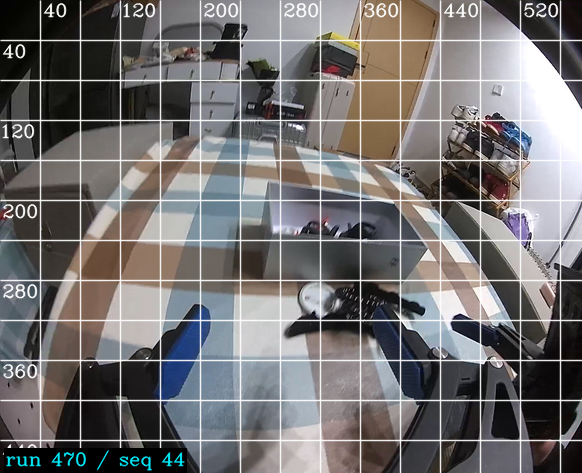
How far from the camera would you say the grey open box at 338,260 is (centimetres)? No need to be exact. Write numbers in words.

twenty-two centimetres

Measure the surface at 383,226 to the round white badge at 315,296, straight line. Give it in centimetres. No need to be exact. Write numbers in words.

sixteen centimetres

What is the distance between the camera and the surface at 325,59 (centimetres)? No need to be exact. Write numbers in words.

one hundred twenty centimetres

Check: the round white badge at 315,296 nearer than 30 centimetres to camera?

yes

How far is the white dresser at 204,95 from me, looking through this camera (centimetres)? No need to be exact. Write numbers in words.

one hundred twenty-one centimetres

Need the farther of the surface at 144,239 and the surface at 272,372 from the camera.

the surface at 144,239

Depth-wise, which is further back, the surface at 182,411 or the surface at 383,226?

the surface at 383,226

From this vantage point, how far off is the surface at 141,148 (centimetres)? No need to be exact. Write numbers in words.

thirty-five centimetres

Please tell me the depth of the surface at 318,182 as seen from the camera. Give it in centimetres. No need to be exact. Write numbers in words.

forty-three centimetres

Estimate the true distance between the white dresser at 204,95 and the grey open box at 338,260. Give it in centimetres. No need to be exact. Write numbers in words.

one hundred sixty-two centimetres

